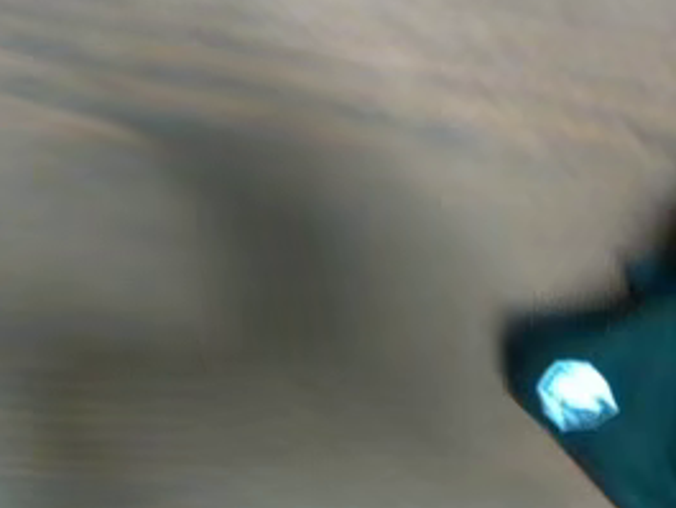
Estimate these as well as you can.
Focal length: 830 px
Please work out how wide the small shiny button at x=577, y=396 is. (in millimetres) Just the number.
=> 20
